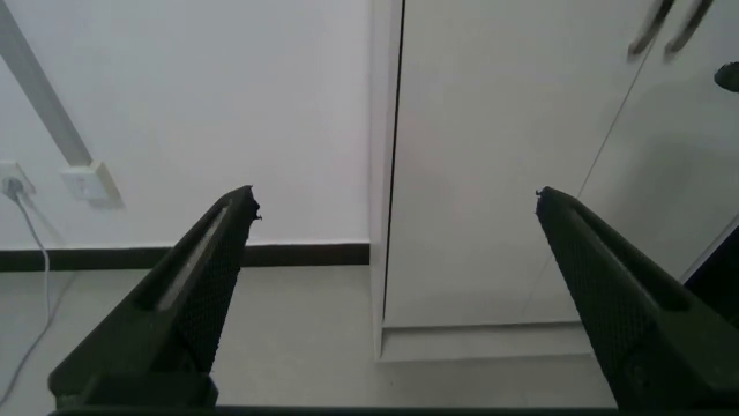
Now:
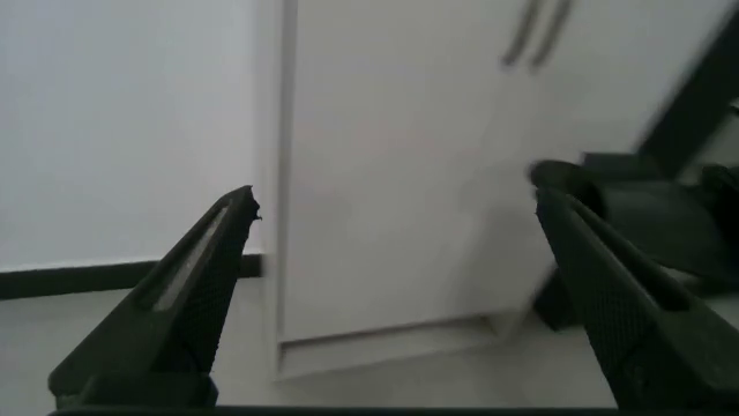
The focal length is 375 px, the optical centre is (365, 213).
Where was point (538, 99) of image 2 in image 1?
[674, 92]
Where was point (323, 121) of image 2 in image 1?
[433, 125]
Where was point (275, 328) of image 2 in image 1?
[380, 314]
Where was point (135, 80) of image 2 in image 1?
[268, 88]
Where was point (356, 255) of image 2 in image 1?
[459, 252]
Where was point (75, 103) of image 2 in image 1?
[223, 110]
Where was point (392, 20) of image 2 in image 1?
[505, 23]
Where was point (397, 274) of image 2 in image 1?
[501, 272]
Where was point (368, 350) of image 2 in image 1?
[467, 345]
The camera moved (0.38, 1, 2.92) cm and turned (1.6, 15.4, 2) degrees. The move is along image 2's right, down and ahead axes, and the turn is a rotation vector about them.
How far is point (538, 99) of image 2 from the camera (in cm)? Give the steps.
Match in image 1: (674, 92)
Lens distortion: too large to triangulate
Estimated depth ≈ 49.2 cm
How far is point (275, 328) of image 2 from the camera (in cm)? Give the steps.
Match in image 1: (380, 314)
Lens distortion: small
Corrected for the turn = (380, 314) rotated by (-1.6, -15.4, -2) degrees = (281, 329)
Shift in x = 281 - 275 = 6 px, too small to triangulate
Estimated depth ≈ 63.1 cm
